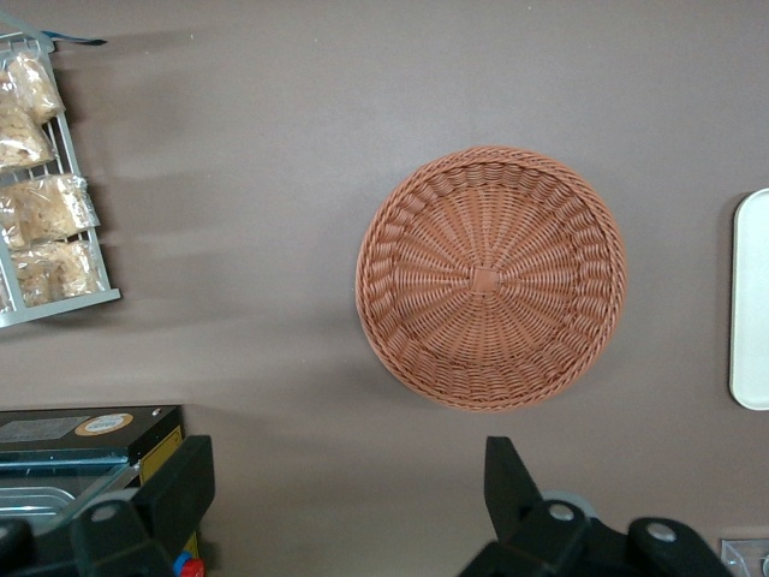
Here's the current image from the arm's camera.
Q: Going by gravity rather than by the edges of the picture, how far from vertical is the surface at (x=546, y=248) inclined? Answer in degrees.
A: About 90°.
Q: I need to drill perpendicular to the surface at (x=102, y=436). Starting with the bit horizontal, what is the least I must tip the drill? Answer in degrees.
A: About 2°.
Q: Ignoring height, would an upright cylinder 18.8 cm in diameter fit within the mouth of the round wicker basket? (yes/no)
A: Yes.
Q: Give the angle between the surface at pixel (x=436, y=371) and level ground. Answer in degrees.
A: About 53°.
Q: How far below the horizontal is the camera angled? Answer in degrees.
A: About 81°.
